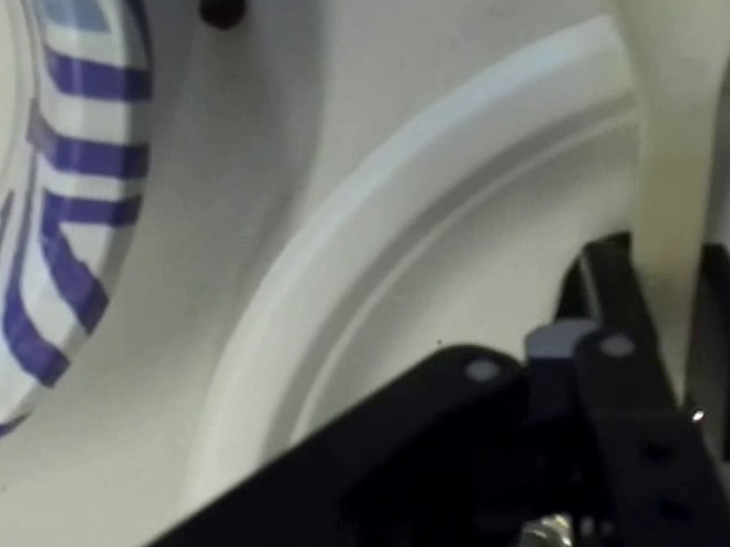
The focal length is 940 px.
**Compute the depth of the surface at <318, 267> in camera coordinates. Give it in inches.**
6.2 in

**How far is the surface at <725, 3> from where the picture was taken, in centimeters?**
14.6 cm

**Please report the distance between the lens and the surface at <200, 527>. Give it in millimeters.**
96 mm

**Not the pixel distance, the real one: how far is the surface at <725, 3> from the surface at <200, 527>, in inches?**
4.4 in

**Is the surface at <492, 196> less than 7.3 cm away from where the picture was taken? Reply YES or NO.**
NO

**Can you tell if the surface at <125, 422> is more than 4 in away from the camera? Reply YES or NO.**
YES

